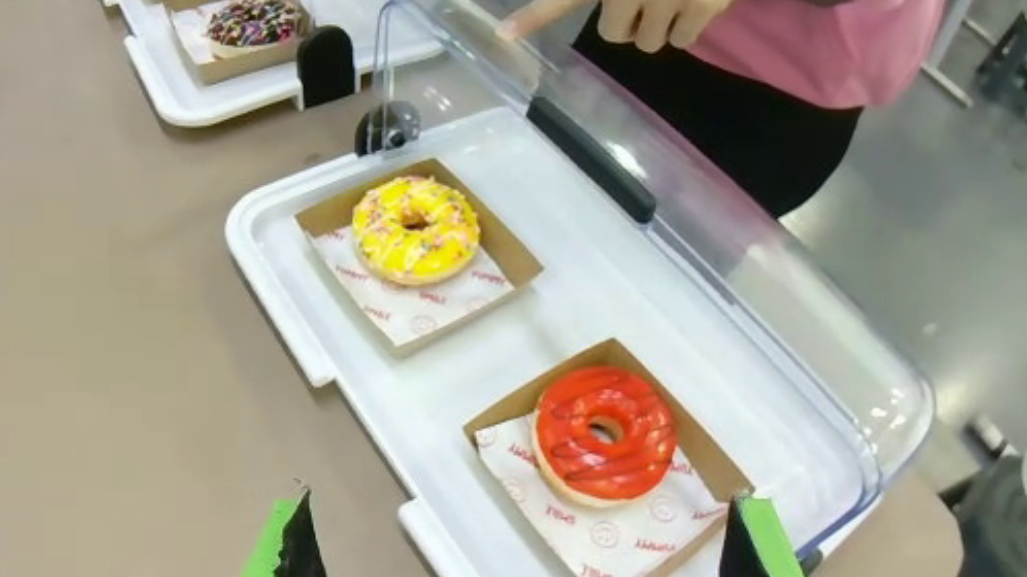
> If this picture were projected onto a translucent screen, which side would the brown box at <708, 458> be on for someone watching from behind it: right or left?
left
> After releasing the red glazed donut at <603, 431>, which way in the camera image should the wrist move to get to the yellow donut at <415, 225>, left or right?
left
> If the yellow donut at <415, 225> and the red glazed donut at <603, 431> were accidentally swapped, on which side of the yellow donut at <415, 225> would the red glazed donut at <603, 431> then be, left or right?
left
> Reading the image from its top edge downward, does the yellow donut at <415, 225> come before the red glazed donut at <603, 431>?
yes
